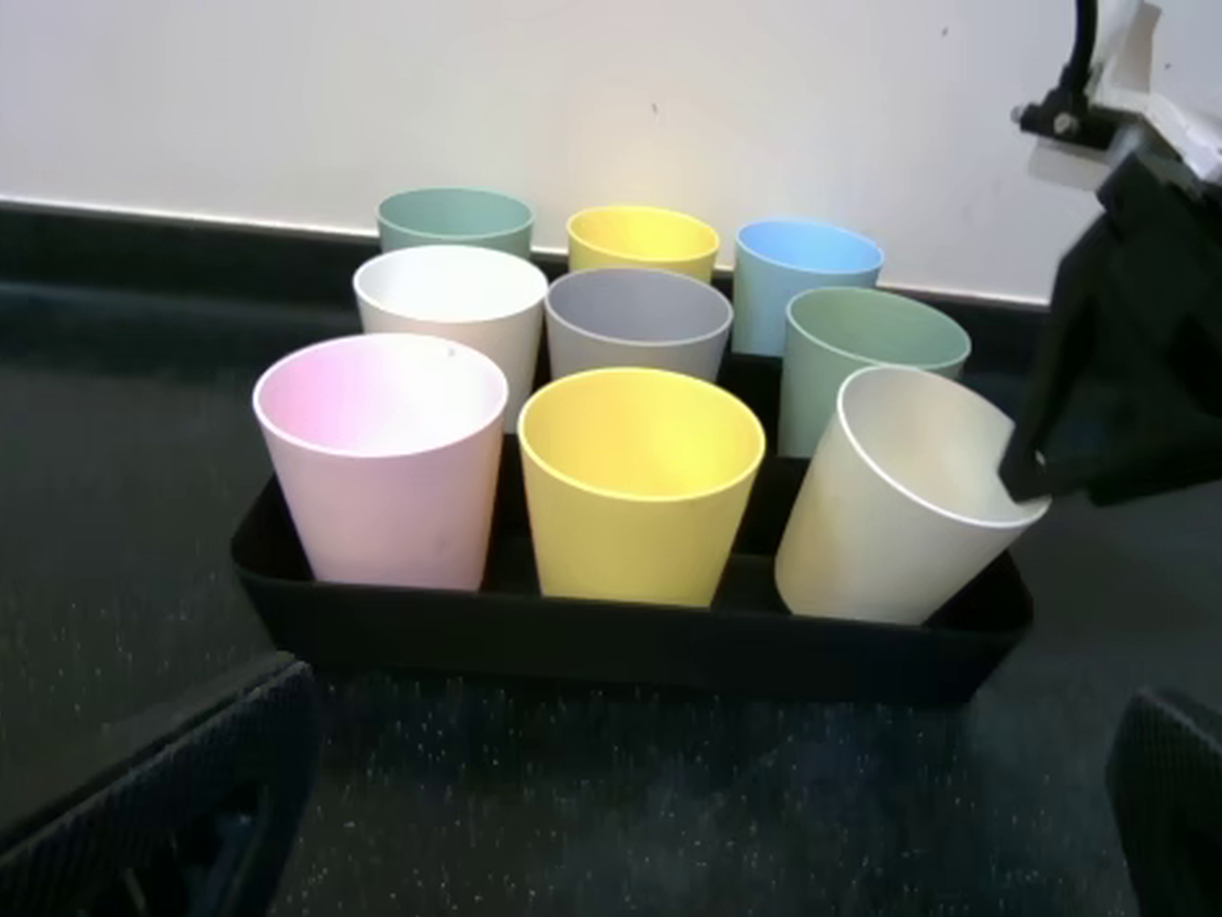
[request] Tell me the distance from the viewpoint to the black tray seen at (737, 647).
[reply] 26.2 cm
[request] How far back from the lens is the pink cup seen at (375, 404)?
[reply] 28.3 cm
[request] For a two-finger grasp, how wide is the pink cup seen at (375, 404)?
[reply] 6.4 cm
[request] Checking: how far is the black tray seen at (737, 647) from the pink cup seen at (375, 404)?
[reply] 14.5 cm
